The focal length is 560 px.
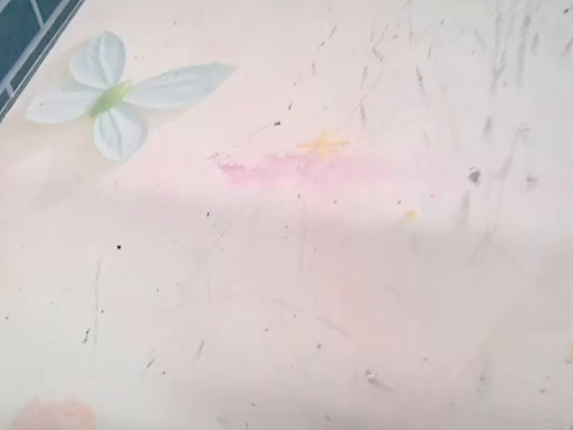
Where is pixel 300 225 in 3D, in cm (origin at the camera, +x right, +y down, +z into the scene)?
(0.4, 0.5, 24.8)

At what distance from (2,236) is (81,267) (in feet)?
0.161

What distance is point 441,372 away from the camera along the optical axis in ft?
0.665

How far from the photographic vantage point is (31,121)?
0.306m

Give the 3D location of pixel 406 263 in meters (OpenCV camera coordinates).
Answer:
(0.045, 0.019, 0.233)

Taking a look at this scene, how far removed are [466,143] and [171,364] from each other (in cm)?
16.1

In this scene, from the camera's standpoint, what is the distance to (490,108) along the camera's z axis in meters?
0.287

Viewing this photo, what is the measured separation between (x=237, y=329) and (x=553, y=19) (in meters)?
0.232

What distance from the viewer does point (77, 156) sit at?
286 millimetres

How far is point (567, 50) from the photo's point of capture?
31.1 centimetres

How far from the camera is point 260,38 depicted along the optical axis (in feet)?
1.115

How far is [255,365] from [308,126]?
125 mm

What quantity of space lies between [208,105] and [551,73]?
0.545 feet

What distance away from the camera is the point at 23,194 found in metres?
0.270

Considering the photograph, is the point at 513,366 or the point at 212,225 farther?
the point at 212,225

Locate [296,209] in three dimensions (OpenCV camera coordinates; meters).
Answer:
(0.002, -0.001, 0.254)

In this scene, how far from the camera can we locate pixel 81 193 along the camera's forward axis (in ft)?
0.879

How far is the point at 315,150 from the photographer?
0.910 ft

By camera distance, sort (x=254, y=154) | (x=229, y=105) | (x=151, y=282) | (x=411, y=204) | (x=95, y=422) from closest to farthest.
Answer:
(x=95, y=422)
(x=151, y=282)
(x=411, y=204)
(x=254, y=154)
(x=229, y=105)

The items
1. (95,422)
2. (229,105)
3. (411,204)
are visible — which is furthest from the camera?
(229,105)

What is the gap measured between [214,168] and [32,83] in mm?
144

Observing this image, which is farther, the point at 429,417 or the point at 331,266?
the point at 331,266
